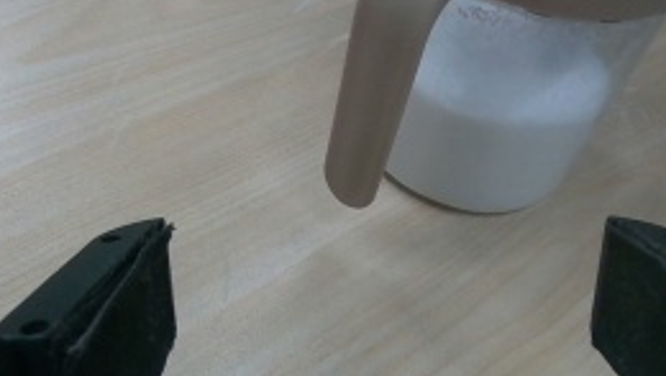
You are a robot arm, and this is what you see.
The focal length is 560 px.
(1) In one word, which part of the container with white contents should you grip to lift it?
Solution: Handle
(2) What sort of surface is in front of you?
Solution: It is a light surface with a wood grain.
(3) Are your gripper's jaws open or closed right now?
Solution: Open
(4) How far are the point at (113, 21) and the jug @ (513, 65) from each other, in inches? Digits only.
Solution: 6.7
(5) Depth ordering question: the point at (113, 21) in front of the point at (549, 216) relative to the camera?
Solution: no
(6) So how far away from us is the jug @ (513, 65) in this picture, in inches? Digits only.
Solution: 5.8
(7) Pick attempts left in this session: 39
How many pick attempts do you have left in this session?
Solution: There are 39 pick attempts left in this session.
